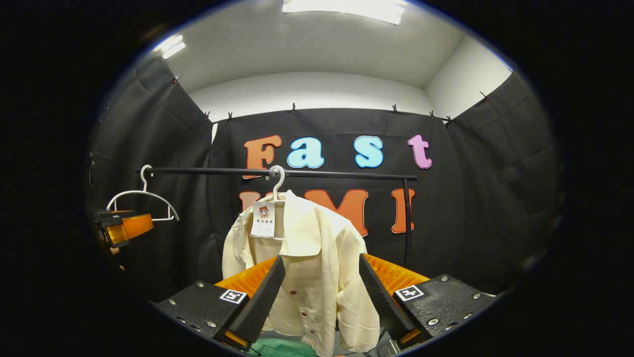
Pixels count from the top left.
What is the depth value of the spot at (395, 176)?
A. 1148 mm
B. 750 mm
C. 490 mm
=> C
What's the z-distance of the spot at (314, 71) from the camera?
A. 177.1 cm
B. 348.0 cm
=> A
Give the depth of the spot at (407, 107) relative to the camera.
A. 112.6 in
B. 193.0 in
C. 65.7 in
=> C
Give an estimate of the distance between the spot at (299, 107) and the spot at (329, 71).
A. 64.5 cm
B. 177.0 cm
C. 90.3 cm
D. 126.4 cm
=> D
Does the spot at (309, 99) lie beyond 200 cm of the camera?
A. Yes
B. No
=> B
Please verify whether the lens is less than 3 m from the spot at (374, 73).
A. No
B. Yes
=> B
